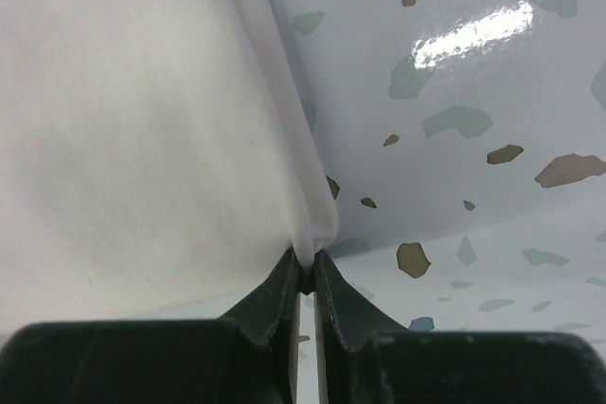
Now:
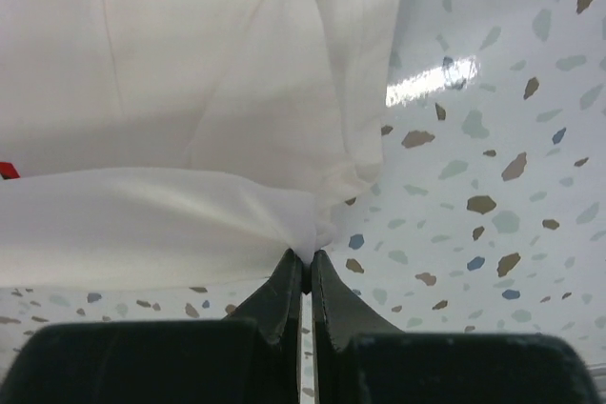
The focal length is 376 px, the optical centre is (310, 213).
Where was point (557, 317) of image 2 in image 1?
out of view
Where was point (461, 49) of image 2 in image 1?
out of view
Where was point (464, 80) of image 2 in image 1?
out of view
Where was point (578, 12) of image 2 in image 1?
out of view
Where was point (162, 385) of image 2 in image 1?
on the gripper
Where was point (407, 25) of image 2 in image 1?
out of view
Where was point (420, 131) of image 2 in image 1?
[583, 155]
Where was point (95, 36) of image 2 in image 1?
out of view
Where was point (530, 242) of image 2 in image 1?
out of view
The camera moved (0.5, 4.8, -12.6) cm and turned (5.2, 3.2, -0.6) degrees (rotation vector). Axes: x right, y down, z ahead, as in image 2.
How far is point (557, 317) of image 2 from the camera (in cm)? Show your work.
Match in image 1: out of view, so can't triangulate
Depth ~ 33.5 cm
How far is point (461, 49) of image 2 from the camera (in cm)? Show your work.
Match in image 1: out of view, so can't triangulate
Depth ~ 21.6 cm
